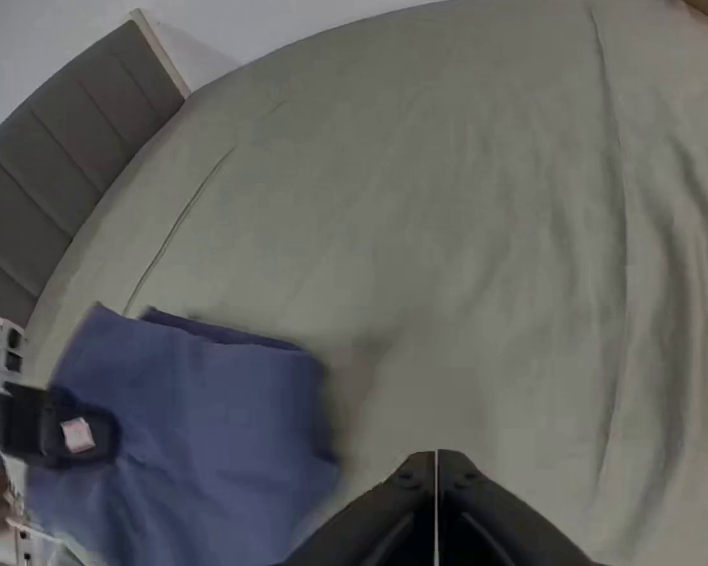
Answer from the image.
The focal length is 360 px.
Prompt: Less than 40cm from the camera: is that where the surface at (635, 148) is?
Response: yes

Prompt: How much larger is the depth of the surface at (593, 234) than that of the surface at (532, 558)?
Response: around 16.0cm

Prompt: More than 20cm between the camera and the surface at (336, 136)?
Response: yes

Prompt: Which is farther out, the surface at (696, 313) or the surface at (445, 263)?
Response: the surface at (445, 263)

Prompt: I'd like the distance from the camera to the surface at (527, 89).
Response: around 33.8cm

